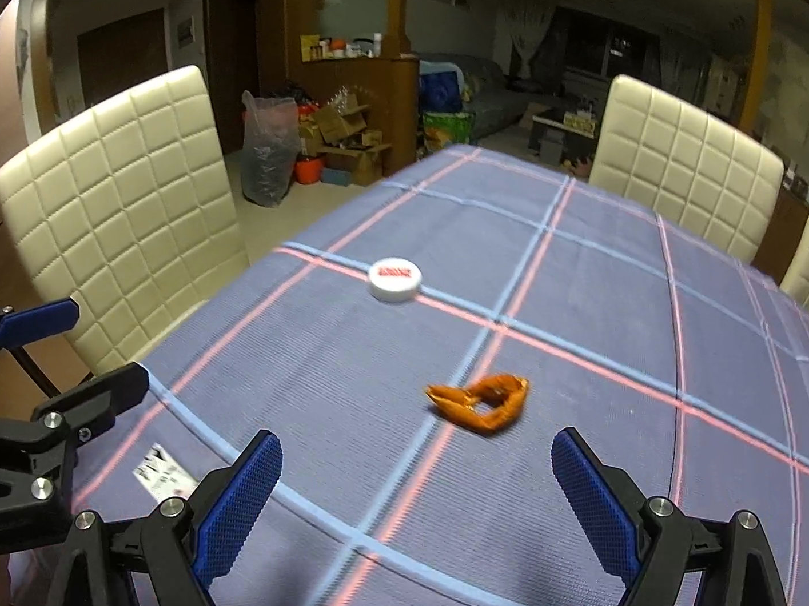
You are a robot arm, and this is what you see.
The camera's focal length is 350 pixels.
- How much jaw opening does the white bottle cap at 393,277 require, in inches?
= 1.5
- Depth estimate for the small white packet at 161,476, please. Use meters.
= 0.150
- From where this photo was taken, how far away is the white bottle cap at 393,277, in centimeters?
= 25.1
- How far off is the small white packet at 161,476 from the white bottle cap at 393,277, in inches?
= 8.0
